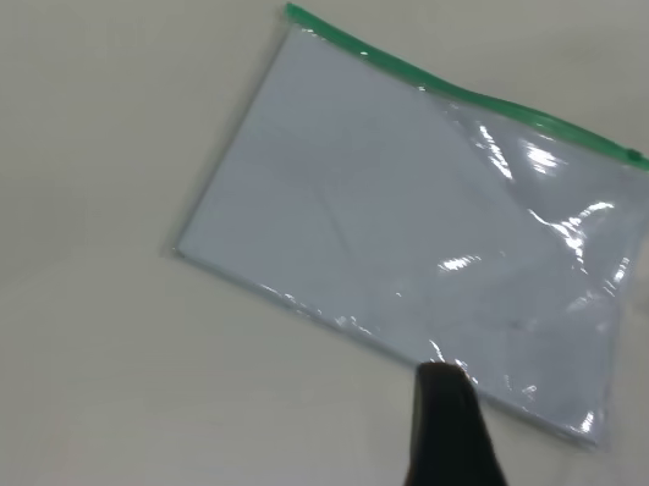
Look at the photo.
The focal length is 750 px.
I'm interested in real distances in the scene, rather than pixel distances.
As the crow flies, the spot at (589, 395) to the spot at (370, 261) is 18 cm.
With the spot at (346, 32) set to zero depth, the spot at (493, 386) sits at -10 cm.
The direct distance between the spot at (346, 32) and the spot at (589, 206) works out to 24 cm.
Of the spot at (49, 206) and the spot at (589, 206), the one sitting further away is the spot at (589, 206).
